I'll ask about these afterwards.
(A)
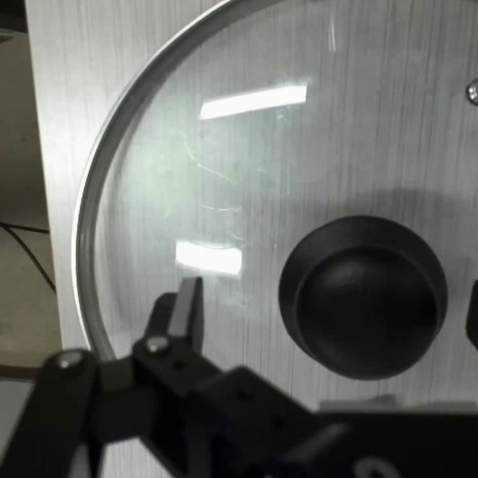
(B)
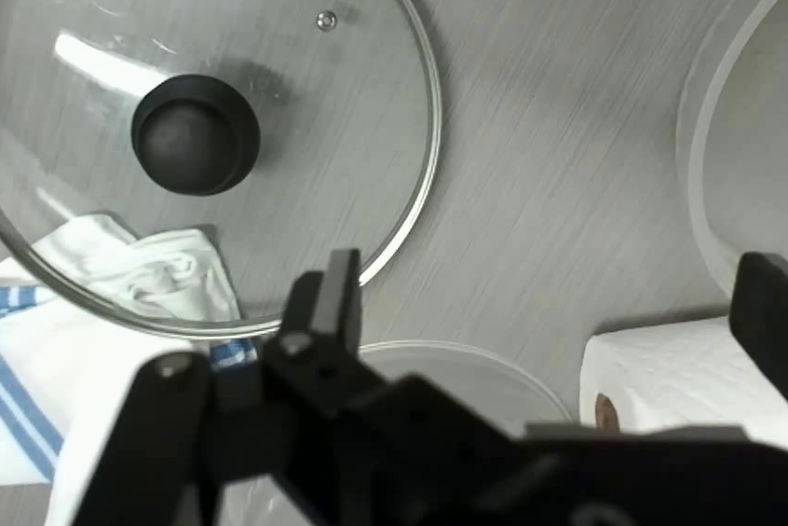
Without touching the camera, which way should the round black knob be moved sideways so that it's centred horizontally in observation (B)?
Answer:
Right.
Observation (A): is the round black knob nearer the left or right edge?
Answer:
Right.
